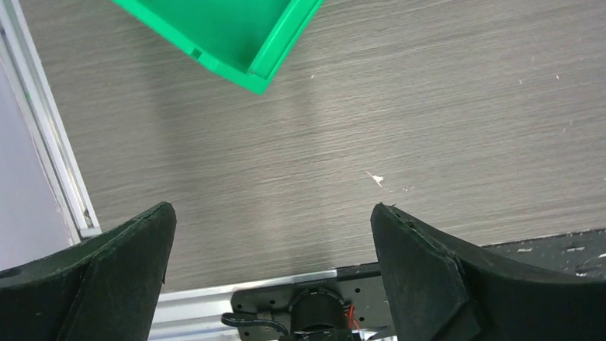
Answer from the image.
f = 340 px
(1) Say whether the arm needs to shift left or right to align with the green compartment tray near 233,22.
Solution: left
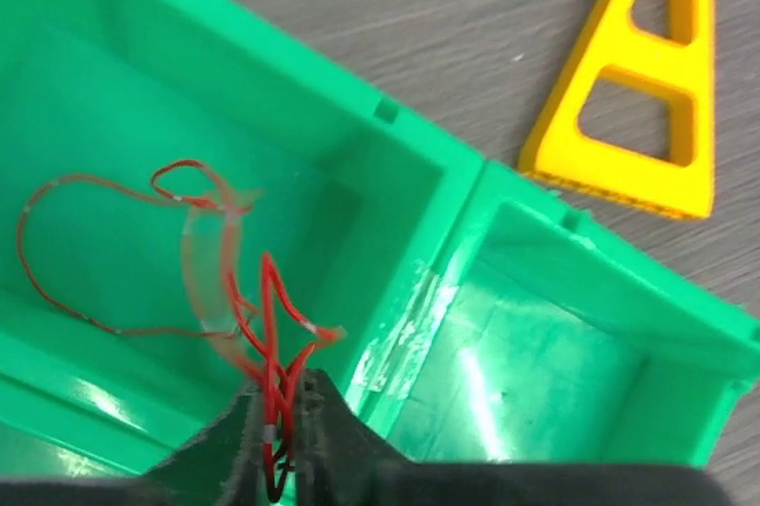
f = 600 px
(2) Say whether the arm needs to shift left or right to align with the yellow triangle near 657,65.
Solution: right
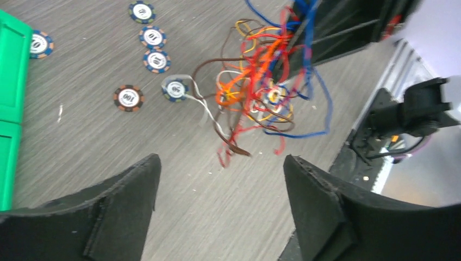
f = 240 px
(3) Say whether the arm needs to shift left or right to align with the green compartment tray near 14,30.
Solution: left
